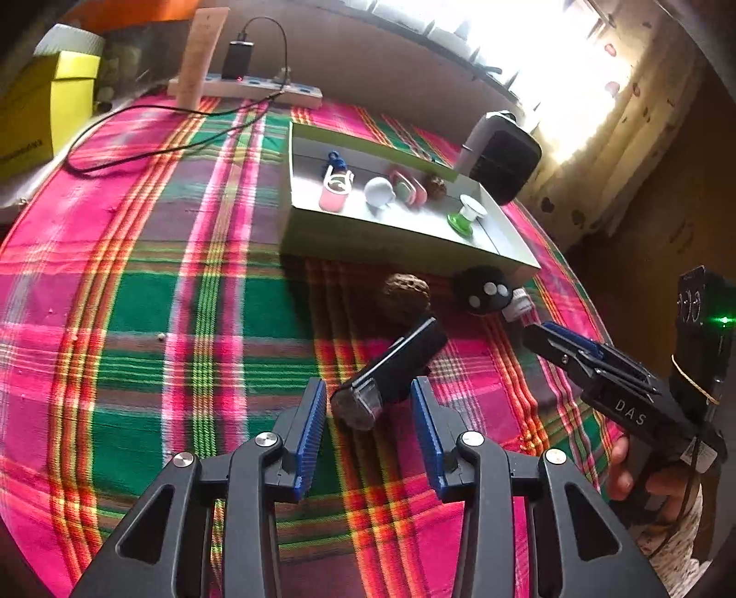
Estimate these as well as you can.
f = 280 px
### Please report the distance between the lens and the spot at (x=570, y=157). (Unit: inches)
23.1 inches or so.

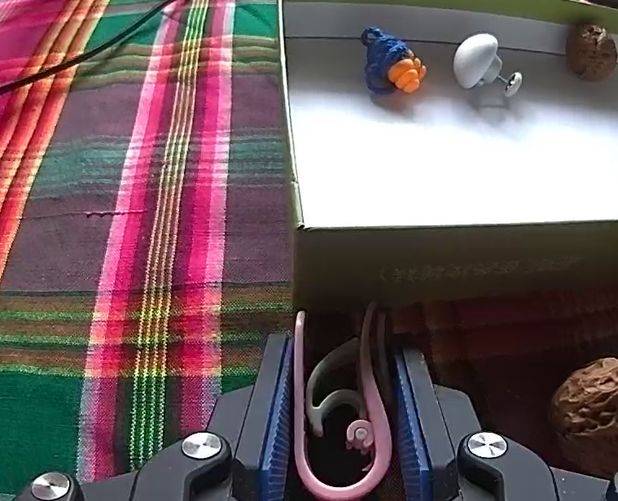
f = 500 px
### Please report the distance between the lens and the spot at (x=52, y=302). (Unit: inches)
5.4 inches or so.

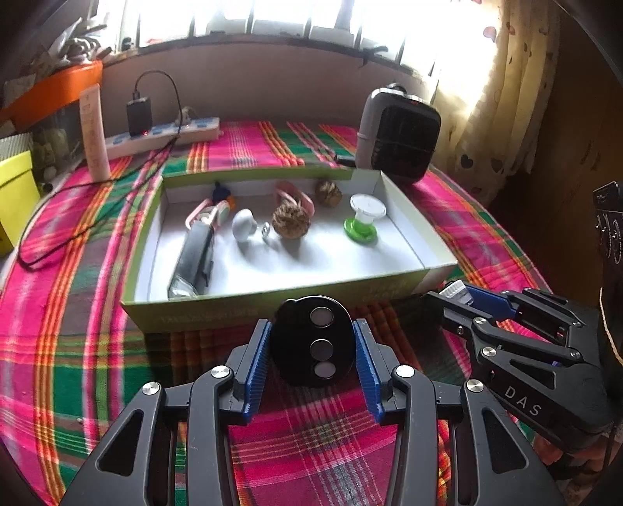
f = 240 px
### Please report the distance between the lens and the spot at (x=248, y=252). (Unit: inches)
7.4 inches or so.

